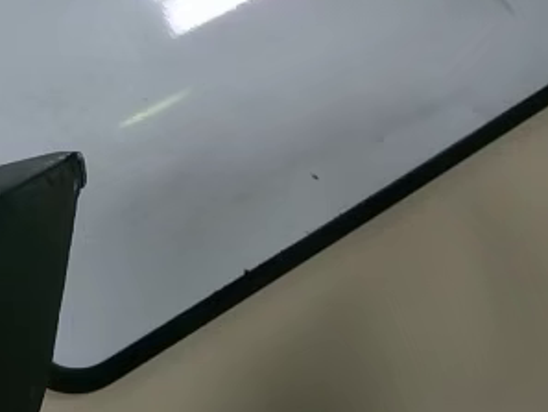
1. Measure the straight-line distance from the spot at pixel (x=32, y=71) to the spot at pixel (x=441, y=183). Use cm. No need to be exact. Leave out the unit.
9
2. Measure the straight-line distance from the spot at pixel (x=445, y=181) to the spot at pixel (x=211, y=104). Use cm. No need to be exact. Leave out the unit.
6
3. Measure the straight-line distance from the spot at pixel (x=347, y=207) to the spot at pixel (x=333, y=63). Use cm. No need to be exact. Leave out the unit.
3
4. Which is closer to where the photo was taken from, the spot at pixel (x=32, y=71) or the spot at pixel (x=445, y=181)?
spot at pixel (x=32, y=71)
5. Depth of the spot at pixel (x=441, y=183) from the viewer, in cm? No need to be exact. Leave out the unit.
17
6. i need the depth for the spot at pixel (x=500, y=109)
Use cm. No need to be exact. Leave out the unit.
18
7. If I'm looking through this camera, how far away is the spot at pixel (x=211, y=104), in cm? No need to be exact. Leave out the unit.
15
8. I'd like the distance from the camera to the spot at pixel (x=347, y=207). Use cm. No need to be exact. Leave out the unit.
16
